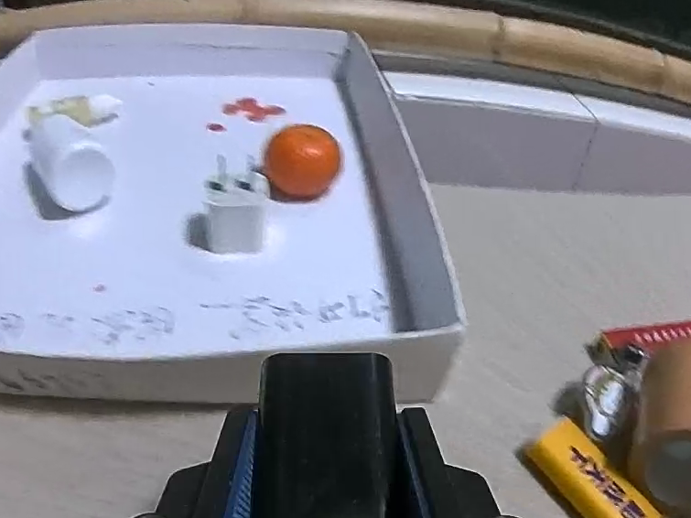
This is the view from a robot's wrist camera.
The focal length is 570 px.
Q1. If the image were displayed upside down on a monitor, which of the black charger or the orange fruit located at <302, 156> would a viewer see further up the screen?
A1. The black charger.

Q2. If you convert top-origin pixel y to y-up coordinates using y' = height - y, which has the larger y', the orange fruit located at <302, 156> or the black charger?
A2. The orange fruit.

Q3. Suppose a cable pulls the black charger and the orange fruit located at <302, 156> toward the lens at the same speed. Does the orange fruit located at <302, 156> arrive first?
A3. No.

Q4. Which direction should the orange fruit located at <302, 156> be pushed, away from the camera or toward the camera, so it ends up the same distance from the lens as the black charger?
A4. Toward the camera.

